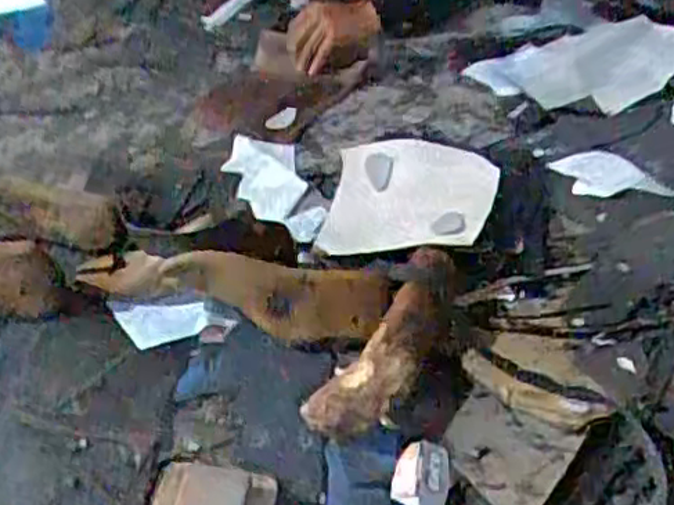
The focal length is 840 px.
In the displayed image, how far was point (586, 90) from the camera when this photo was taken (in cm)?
110.2

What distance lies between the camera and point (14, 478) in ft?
2.27

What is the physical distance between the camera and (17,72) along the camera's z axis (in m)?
1.45

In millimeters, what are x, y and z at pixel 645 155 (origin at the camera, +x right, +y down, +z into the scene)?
(370, -117, 1027)

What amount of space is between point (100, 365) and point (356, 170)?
16.06 inches

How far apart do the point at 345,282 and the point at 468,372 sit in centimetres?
15.6

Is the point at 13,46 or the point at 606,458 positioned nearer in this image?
the point at 606,458

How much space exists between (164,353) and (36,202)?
288 mm

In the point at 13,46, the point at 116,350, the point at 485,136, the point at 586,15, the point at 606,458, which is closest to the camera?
the point at 606,458

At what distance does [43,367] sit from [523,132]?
0.67 m

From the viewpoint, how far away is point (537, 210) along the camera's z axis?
0.98m

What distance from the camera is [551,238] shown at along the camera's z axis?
3.105 feet

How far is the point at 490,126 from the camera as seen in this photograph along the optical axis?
44.25 inches

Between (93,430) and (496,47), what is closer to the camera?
(93,430)

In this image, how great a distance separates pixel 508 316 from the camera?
0.86 metres

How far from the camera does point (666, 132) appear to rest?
108.0 cm

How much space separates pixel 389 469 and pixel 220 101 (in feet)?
3.22

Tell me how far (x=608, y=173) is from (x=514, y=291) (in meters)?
0.23

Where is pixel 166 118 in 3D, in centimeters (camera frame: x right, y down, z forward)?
(-29.6, -23.3, 144.4)

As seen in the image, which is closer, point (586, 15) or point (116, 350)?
point (116, 350)

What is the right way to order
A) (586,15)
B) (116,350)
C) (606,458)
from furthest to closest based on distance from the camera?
(586,15) → (116,350) → (606,458)

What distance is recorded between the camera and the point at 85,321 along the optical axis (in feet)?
2.79

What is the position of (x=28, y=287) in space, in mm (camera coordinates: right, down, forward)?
(-319, 36, 852)
